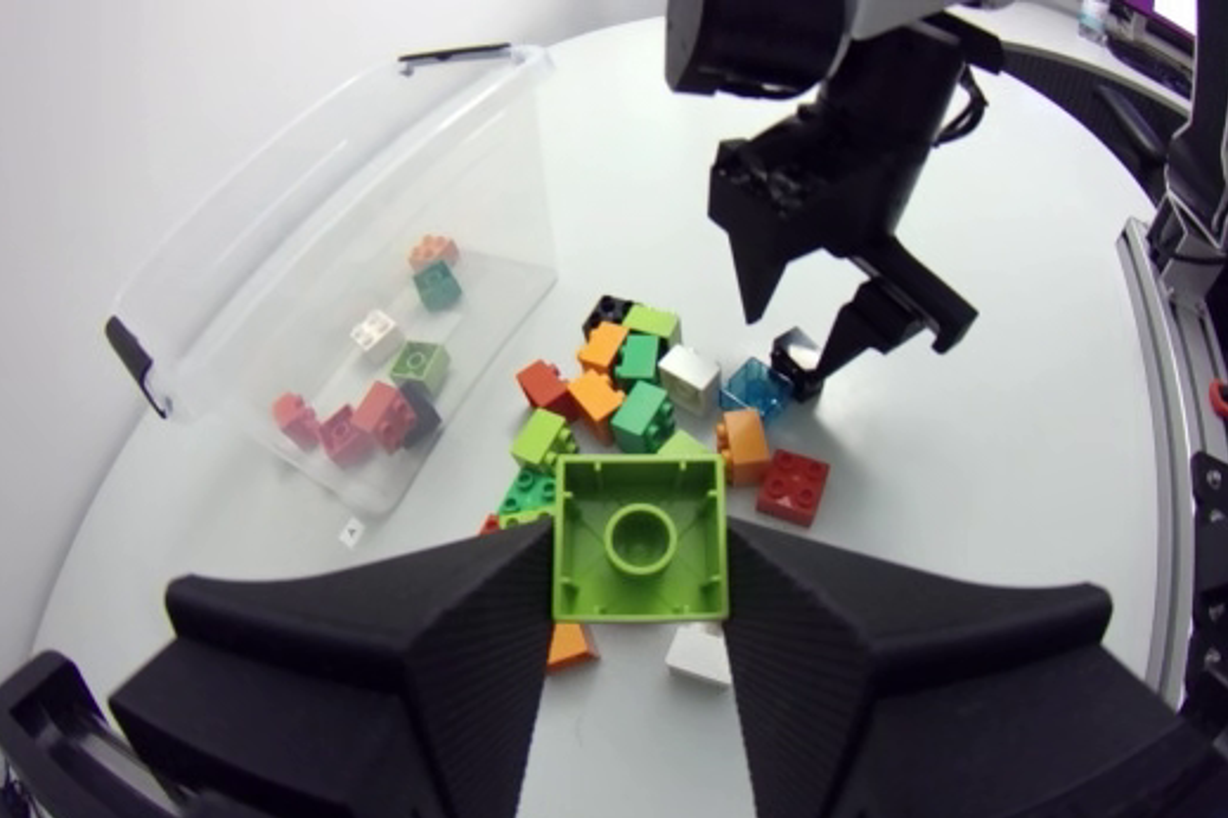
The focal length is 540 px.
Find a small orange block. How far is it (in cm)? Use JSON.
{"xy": [741, 429], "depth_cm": 27.6}
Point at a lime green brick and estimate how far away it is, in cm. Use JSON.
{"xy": [642, 511], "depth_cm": 9.4}
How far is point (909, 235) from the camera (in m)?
0.393
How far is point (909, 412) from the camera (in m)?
0.301
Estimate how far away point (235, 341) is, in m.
0.160
